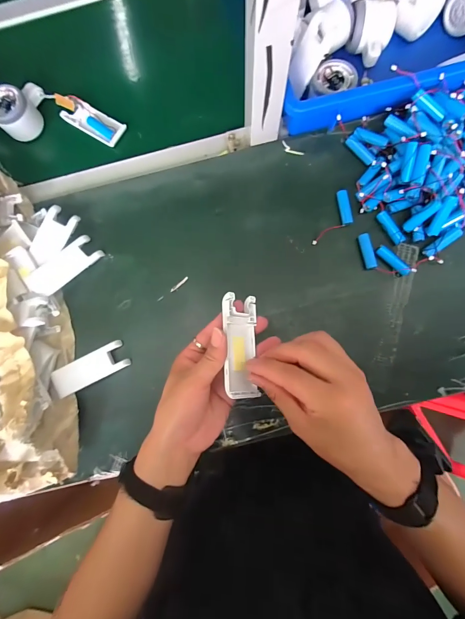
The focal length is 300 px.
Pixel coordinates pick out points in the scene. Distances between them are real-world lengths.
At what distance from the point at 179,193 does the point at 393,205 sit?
30.4cm

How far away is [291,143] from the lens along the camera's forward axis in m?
0.44

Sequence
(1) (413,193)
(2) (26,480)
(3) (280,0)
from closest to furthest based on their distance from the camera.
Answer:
(3) (280,0), (2) (26,480), (1) (413,193)

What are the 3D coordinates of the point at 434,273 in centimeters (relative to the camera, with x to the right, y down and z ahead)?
(27.5, -4.9, 41.7)

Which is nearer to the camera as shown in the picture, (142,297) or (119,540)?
(119,540)

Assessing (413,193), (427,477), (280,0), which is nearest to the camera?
(280,0)

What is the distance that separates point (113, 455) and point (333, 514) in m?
0.28

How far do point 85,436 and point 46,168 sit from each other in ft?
1.52

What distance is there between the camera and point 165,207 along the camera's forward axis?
0.45m

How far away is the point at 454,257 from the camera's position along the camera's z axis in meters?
0.43

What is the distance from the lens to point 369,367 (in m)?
0.41

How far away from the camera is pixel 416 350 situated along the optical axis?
16.18 inches

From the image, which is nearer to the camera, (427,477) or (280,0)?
(280,0)

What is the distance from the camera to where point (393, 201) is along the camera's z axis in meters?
0.41

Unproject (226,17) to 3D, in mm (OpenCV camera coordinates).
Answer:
(-8, -399, 401)

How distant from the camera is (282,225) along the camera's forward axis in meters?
0.43

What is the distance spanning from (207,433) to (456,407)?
94.1 centimetres

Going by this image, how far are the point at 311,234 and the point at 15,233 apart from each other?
1.370 feet

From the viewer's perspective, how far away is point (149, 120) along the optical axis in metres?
0.47

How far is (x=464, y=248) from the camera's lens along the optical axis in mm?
437

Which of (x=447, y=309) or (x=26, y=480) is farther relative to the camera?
(x=447, y=309)

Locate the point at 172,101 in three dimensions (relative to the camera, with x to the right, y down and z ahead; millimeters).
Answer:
(-95, -326, 459)

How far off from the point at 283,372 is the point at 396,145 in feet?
1.20
